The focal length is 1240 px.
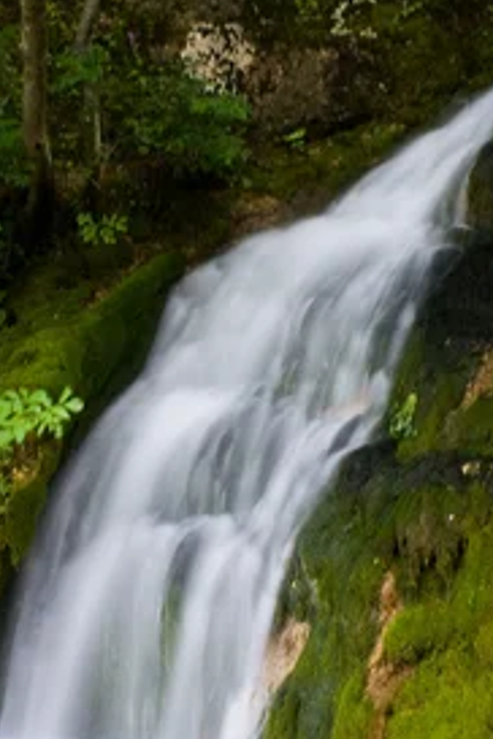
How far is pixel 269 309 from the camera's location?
6.70 meters

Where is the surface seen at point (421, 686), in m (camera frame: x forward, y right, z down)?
(4.55, 0.64, 1.17)

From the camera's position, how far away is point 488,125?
7687 millimetres

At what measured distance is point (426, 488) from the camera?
4.91 m

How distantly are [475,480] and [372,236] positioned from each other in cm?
263

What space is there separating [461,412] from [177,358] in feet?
6.47

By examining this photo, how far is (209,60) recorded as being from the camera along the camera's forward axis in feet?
29.2

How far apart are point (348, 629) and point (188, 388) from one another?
197 centimetres

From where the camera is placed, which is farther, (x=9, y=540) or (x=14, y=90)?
(x=14, y=90)

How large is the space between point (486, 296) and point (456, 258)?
1.59 ft

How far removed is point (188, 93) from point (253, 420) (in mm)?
2769

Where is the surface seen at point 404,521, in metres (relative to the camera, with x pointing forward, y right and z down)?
(4.86, 0.62, 0.60)

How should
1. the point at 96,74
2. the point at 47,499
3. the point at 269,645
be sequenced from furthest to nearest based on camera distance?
the point at 96,74 → the point at 47,499 → the point at 269,645

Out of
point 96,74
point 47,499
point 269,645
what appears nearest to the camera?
point 269,645

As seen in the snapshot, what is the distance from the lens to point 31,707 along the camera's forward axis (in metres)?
5.51

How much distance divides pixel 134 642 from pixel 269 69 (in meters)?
4.87

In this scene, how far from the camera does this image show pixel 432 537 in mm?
4746

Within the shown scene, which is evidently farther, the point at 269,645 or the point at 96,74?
the point at 96,74

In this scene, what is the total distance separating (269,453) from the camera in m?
5.76

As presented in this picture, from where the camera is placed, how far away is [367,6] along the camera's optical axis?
9.06m

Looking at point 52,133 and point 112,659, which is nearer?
point 112,659

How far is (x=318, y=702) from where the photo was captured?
4.79m

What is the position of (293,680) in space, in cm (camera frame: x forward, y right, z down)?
(490, 19, 124)
